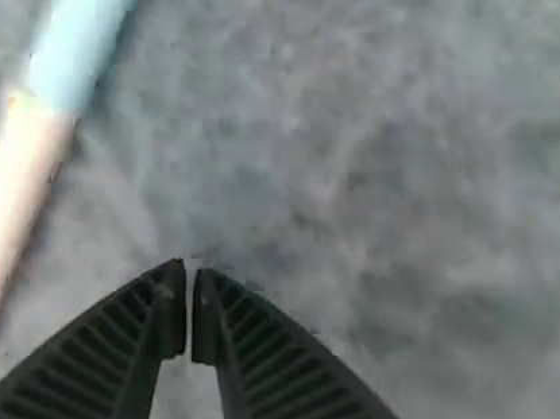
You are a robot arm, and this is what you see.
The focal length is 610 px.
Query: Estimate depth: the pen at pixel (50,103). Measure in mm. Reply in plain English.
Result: Approximately 117 millimetres.
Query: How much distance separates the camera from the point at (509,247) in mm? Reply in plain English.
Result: The camera is 124 millimetres from the point at (509,247).
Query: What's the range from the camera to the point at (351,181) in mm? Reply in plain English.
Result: The point at (351,181) sits about 123 millimetres away.
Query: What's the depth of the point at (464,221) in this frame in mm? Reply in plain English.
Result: Depth: 123 millimetres.
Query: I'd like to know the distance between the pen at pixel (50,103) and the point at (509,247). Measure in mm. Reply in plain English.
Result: It's about 95 millimetres.
